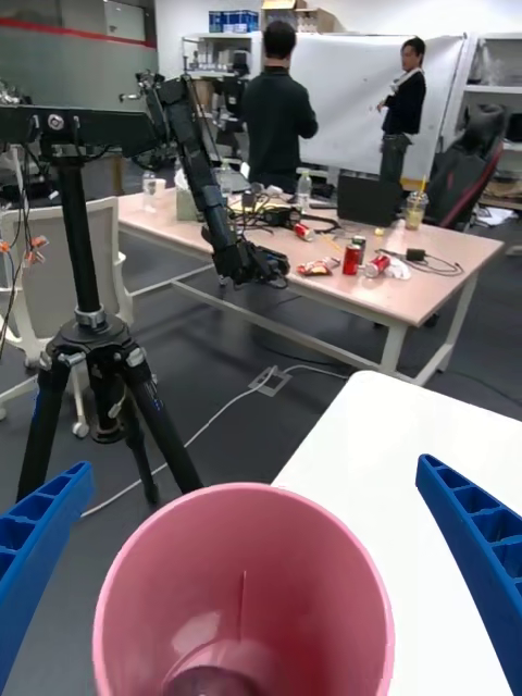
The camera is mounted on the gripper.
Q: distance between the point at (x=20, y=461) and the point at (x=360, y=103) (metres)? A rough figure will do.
Just about 5.4 meters.
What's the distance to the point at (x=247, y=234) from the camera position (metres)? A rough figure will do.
It's roughly 1.9 meters from the lens.
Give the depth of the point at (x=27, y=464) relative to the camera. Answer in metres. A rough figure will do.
0.7 meters.
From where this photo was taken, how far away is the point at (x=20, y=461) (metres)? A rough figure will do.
Its depth is about 1.7 meters.
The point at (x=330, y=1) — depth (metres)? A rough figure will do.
5.3 meters.
